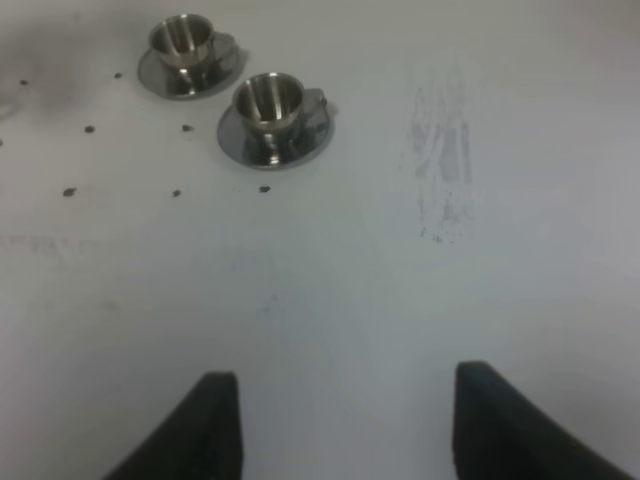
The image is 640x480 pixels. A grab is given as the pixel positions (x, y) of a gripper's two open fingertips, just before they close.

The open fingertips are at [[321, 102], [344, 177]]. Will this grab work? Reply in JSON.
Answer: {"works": false, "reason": "slips"}

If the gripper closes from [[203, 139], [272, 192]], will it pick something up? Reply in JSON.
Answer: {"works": false, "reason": "misses"}

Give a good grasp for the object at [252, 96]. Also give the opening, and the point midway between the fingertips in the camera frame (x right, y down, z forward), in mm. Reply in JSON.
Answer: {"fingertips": [[234, 163], [334, 122]], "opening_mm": 87, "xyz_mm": [-25, -80, 477]}

